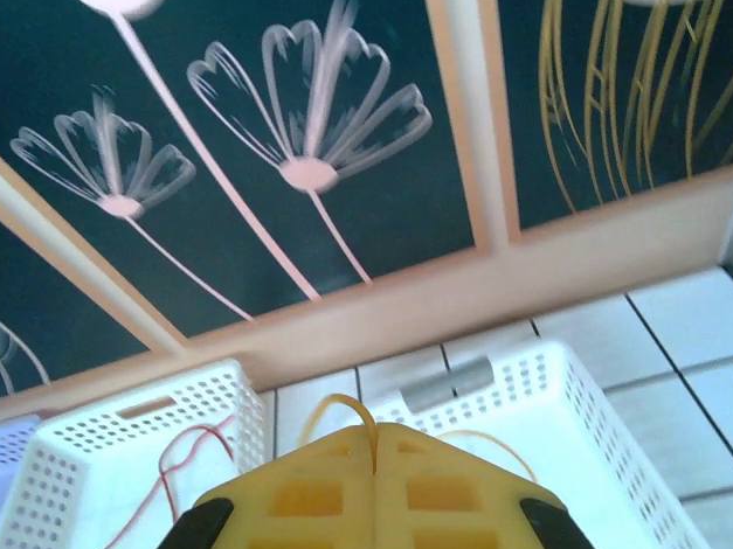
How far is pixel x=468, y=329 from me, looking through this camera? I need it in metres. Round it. Pixel x=468, y=329 sits about 0.52 metres away.
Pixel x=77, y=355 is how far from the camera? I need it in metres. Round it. Looks like 0.47 metres.
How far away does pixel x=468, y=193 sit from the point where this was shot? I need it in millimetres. It's 394 millimetres away.
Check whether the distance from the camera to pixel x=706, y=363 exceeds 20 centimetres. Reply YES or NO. YES
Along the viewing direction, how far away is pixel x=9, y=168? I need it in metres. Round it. I'd say 0.33 metres.
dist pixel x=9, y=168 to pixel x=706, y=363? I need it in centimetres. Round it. My estimate is 59 centimetres.
